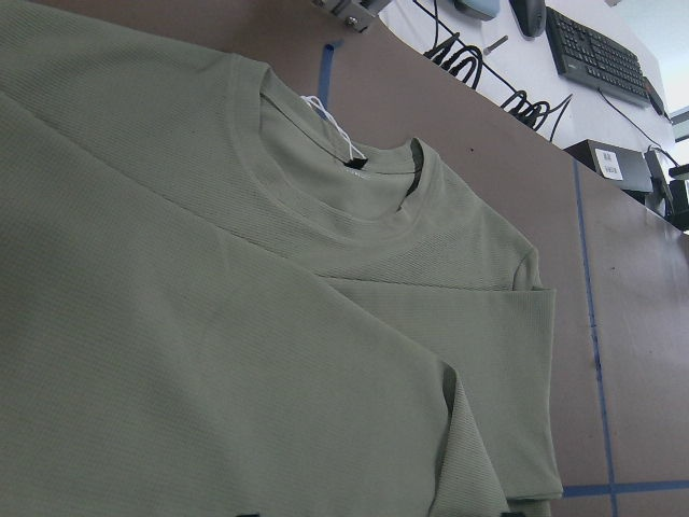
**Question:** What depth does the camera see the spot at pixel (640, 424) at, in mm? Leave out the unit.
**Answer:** 604

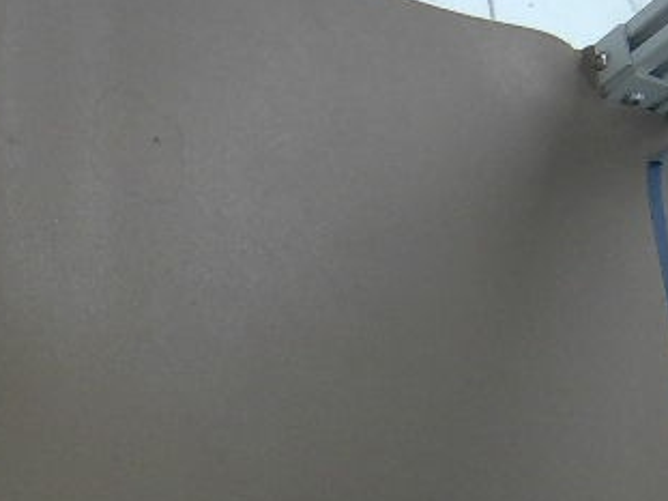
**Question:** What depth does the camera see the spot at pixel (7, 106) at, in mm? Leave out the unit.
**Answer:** 378

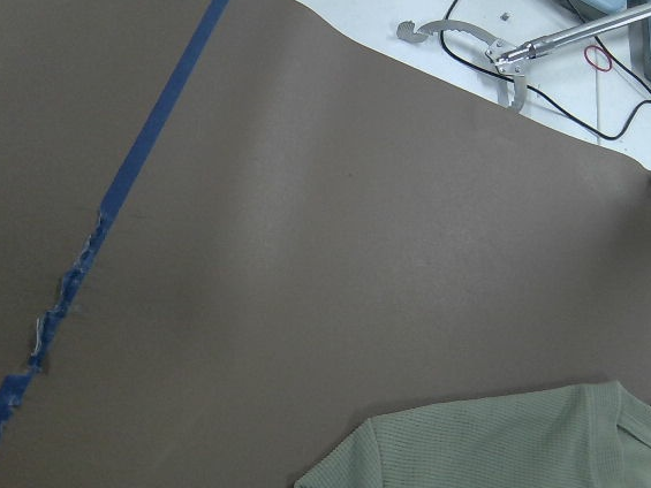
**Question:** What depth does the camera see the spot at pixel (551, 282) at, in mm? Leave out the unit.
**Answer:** 356

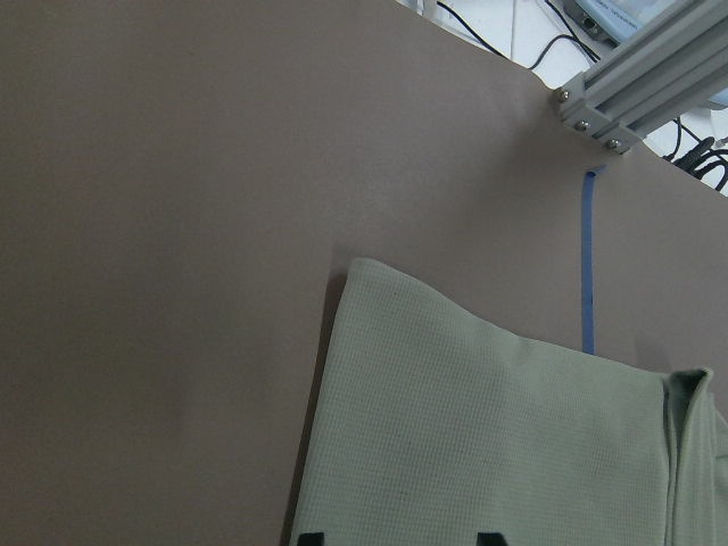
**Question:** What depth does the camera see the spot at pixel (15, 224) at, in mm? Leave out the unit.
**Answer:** 212

